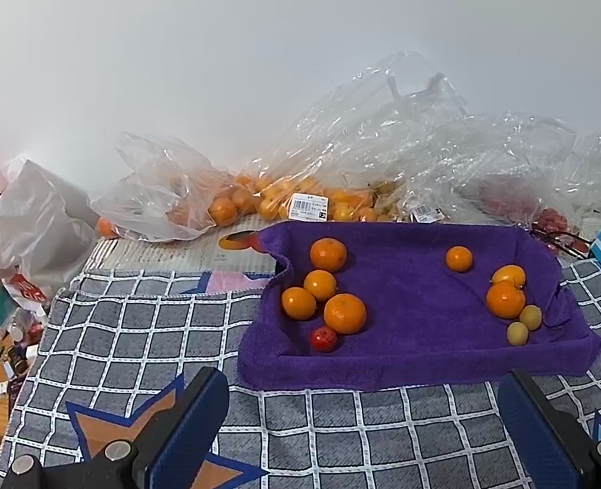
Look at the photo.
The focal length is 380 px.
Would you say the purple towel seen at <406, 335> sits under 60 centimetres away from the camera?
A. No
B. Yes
B
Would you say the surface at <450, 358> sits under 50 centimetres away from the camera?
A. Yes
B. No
A
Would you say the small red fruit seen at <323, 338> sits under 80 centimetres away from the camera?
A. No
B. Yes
B
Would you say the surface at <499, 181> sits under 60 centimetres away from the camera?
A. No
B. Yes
B
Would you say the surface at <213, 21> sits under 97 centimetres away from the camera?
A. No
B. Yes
B
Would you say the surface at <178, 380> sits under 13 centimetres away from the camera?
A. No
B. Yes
A
